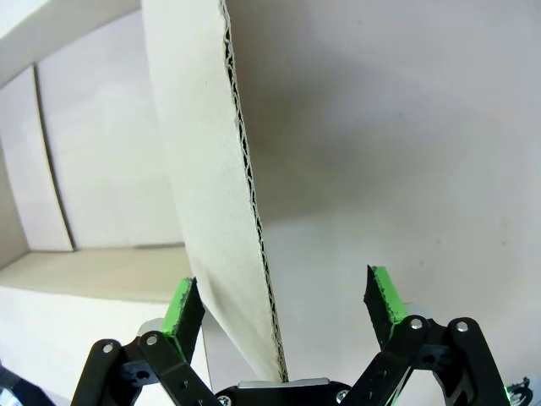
**Estimate the distance between the camera and pixel (79, 103).**
Depth: 281 mm.

**Pixel (329, 355) — depth?**
About 324 mm.

**What's the z-distance of pixel (13, 229) from the camera?**
Looks like 331 mm.

**Guess how far pixel (90, 209) is from the lens.**
It's about 317 mm away.

**What depth would a depth sensor at the camera report for pixel (380, 44)?**
I'd estimate 223 mm.

**Pixel (411, 222) is less than 600 mm from camera, true?**
yes

**Looking at this photo, what's the depth of pixel (113, 63)?**
I'd say 260 mm.

